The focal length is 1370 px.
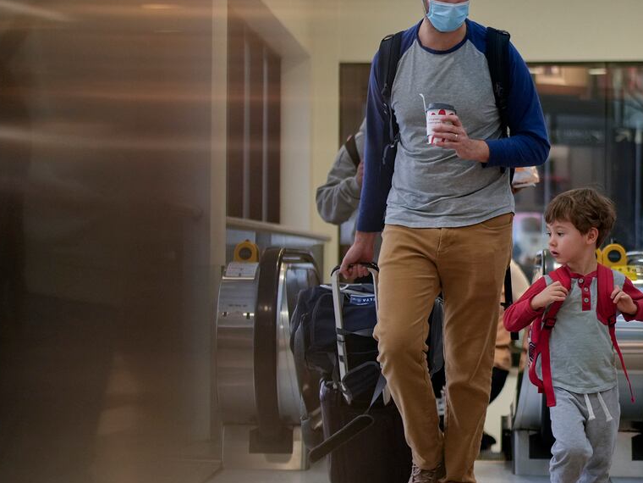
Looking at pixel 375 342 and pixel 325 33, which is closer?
pixel 375 342

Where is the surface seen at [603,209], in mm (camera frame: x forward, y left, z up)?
(3686, -736, 83)

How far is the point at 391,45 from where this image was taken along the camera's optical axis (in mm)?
3778

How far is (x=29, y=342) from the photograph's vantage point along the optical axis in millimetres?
887

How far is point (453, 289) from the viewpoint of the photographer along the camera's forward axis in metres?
3.63

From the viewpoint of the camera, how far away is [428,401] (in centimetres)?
368

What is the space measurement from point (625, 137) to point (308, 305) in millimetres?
8687

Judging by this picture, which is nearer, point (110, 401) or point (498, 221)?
point (110, 401)

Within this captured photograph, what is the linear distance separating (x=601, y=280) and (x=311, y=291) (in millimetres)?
986

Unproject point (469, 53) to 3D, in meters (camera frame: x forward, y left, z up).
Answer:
(3.69, -0.39, 0.49)

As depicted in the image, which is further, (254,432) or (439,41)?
(254,432)

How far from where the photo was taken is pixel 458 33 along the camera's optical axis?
12.1ft

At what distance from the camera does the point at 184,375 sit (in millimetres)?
1083

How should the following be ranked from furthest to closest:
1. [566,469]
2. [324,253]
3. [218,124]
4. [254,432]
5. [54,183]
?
[324,253] > [218,124] > [254,432] > [566,469] > [54,183]

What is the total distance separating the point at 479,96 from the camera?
3.67 meters

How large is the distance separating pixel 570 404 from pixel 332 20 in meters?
9.08

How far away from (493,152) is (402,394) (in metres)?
0.67

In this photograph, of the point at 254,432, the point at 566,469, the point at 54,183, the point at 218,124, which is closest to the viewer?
the point at 54,183

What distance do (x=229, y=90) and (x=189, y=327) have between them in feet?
26.0

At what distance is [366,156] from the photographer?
12.6 ft

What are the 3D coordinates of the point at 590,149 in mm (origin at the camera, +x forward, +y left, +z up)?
(12506, -2377, 815)

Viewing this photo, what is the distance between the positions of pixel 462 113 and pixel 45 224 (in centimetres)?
290

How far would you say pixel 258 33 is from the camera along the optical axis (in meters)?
10.5
